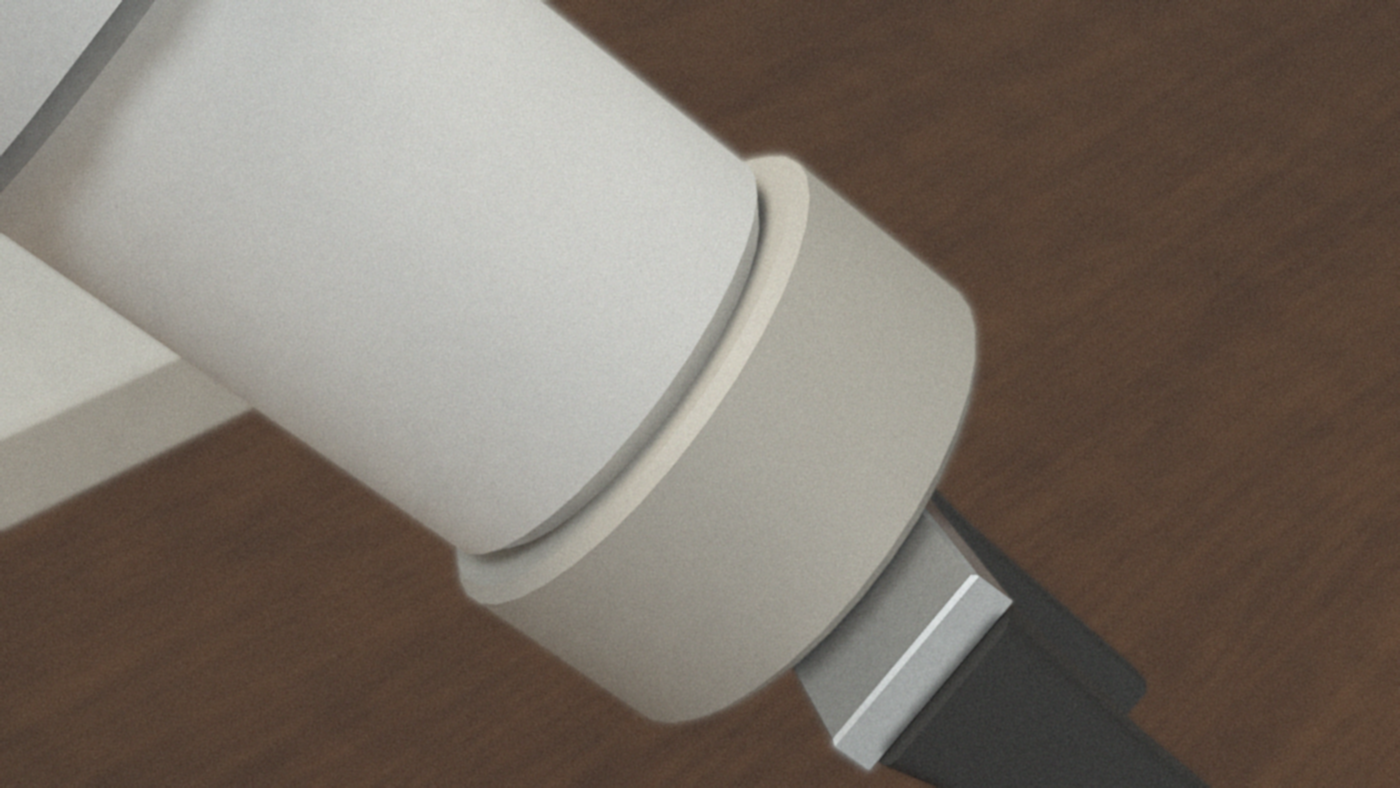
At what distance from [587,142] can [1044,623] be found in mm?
119

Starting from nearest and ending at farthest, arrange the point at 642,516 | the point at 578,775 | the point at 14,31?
the point at 14,31, the point at 642,516, the point at 578,775

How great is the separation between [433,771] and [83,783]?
235mm

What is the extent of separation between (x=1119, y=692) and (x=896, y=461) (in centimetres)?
9.6

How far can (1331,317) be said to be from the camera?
2.325 metres

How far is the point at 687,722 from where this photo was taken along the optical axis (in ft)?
5.763

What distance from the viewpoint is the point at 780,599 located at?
0.274 metres

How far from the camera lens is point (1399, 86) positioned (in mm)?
2799

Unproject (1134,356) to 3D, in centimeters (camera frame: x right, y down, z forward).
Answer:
(39.6, -3.4, 224.0)

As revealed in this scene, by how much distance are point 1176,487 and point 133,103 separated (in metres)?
1.869

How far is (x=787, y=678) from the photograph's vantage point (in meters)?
1.807

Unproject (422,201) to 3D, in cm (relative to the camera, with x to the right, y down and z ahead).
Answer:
(-2.9, -2.0, 25.7)

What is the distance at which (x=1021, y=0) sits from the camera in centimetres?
295.0

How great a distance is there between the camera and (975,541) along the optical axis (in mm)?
344

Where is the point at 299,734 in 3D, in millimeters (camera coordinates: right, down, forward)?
(-280, 238, 1720)

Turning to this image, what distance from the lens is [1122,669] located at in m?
0.355

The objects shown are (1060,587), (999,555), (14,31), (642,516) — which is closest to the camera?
(14,31)

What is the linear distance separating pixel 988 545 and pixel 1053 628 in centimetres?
1.6

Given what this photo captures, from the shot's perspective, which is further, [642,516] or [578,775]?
[578,775]

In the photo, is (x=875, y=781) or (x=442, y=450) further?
(x=875, y=781)

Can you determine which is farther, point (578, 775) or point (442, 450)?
point (578, 775)

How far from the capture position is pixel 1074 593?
1920mm

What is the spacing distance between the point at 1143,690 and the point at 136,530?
1.640 metres
